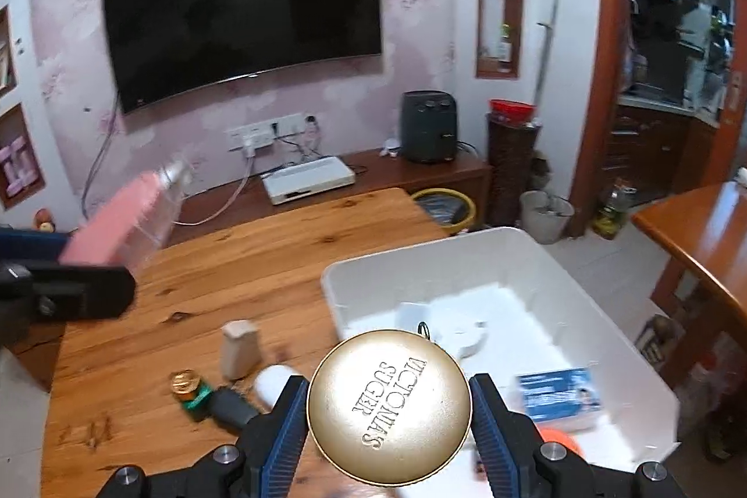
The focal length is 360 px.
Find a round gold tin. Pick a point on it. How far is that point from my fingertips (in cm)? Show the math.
Where the fingertips would meet: pixel (394, 389), depth ≈ 12.9 cm
Round gold tin: pixel (390, 402), depth ≈ 10.3 cm
Ahead = object depth − fingertip depth = 10.3 − 12.9 = -2.6 cm
Right of the fingertips ≈ -0.1 cm
Down from the fingertips ≈ -0.3 cm
Total distance = √(ahead² + right² + down²) = √((-2.6)² + (-0.1)² + (-0.3)²) = 2.6 cm
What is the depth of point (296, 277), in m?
0.483
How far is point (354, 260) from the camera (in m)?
0.369
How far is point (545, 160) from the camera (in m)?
1.619
